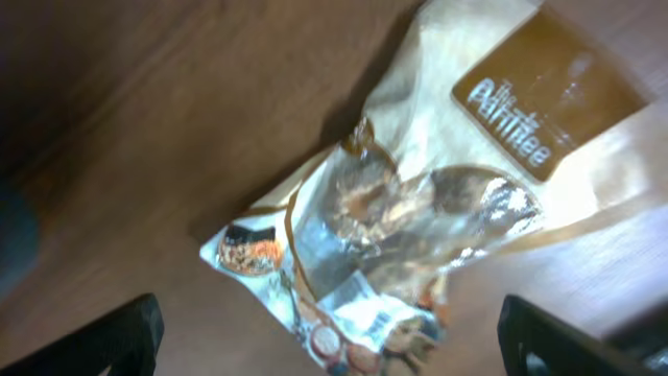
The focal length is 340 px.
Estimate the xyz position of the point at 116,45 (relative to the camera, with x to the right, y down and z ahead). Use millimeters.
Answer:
(-130, -86, 204)

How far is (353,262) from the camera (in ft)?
0.655

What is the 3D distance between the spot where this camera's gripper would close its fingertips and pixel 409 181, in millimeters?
104

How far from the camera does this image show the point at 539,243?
19.6 cm

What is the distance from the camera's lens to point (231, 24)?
0.649 ft

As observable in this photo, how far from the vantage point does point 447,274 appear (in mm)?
212

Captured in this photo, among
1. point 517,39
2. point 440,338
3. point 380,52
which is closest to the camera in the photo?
point 517,39

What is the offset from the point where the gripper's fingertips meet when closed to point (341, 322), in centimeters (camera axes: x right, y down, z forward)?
(0.7, 5.1, 12.1)

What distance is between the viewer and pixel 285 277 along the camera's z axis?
8.37 inches

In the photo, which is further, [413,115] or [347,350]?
[347,350]

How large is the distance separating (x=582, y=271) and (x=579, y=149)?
0.285ft

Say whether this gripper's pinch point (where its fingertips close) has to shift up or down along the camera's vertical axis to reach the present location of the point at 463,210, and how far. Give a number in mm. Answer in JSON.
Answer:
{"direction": "up", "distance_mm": 22}

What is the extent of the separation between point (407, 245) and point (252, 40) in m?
0.150

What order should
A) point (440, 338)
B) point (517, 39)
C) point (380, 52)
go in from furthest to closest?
point (440, 338) > point (380, 52) > point (517, 39)

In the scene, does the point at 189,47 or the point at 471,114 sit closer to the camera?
the point at 471,114

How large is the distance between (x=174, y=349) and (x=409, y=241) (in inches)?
7.06

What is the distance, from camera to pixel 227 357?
233 millimetres

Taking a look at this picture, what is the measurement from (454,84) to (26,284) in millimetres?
307

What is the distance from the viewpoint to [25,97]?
21.3cm

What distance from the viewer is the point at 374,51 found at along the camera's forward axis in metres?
0.195

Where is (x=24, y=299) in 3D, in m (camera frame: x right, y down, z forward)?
(-0.215, 0.079, 0.236)

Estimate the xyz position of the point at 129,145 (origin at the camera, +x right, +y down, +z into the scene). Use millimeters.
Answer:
(-127, -26, 213)

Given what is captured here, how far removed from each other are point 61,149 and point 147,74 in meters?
0.078

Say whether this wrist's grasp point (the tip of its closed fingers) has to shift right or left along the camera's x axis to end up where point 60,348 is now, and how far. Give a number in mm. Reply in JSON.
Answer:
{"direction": "left", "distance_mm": 51}

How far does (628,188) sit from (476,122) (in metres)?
0.092

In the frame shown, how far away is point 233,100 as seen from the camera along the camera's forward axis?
20.5cm

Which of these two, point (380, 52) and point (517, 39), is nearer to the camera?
point (517, 39)
